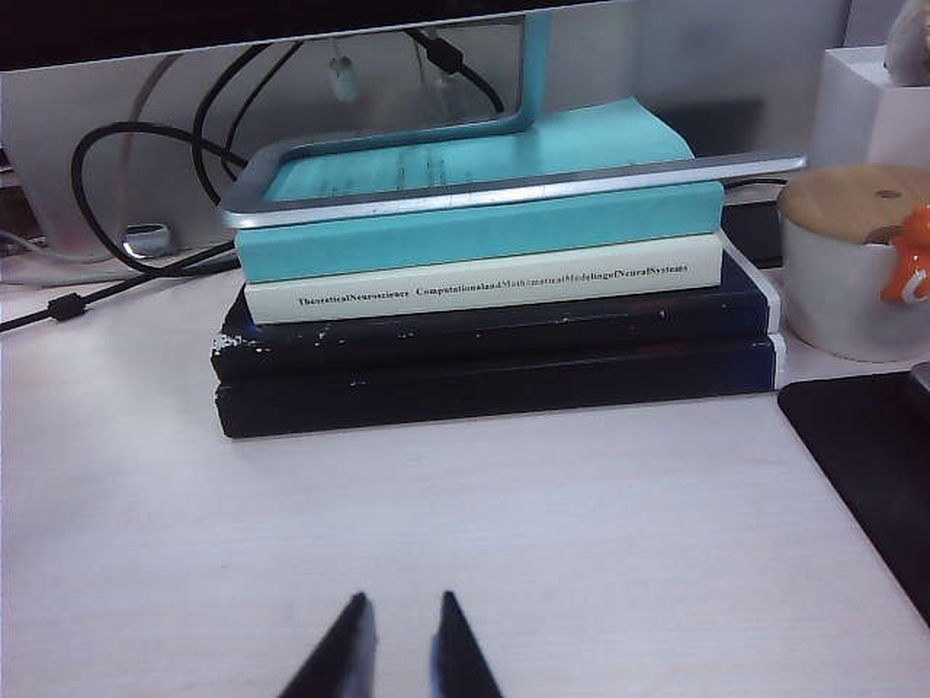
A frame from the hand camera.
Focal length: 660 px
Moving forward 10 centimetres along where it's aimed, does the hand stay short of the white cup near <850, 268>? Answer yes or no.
Yes.

